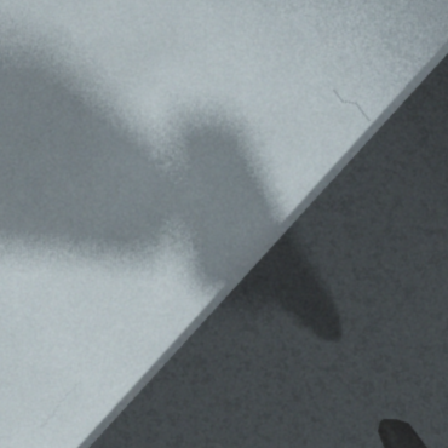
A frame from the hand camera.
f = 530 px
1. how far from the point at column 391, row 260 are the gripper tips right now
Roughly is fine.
~8 cm
